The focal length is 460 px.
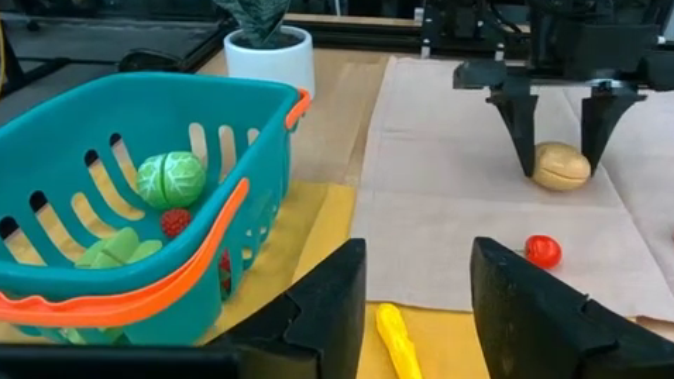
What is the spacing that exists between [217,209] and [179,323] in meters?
0.070

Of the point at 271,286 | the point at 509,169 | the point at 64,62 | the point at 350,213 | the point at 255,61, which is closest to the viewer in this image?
the point at 271,286

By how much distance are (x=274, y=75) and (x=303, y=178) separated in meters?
0.140

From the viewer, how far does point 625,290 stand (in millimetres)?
291

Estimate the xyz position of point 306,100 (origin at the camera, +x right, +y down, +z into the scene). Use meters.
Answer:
(-0.022, -0.066, 0.338)

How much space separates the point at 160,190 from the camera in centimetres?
36.2

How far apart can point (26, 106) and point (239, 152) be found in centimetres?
250.3

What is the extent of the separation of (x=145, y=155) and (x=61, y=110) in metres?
0.081

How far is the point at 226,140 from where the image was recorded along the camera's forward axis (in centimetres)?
41.9

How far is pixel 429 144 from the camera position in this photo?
45.7 centimetres

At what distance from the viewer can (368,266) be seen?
32.2 centimetres

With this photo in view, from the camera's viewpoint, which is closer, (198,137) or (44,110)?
(44,110)

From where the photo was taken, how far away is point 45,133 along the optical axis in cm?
31.3

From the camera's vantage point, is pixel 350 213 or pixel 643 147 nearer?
pixel 350 213

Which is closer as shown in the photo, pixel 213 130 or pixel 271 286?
pixel 271 286

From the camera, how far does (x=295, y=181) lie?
415 millimetres

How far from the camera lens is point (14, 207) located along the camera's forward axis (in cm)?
29.4

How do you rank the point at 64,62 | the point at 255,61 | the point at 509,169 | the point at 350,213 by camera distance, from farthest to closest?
the point at 64,62 > the point at 255,61 > the point at 509,169 > the point at 350,213

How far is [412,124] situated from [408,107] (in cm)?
4.0

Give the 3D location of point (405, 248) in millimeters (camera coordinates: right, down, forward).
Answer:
(51, 44, 335)

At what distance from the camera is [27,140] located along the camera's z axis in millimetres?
301

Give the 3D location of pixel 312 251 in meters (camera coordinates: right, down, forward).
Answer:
(-0.017, 0.045, 0.337)
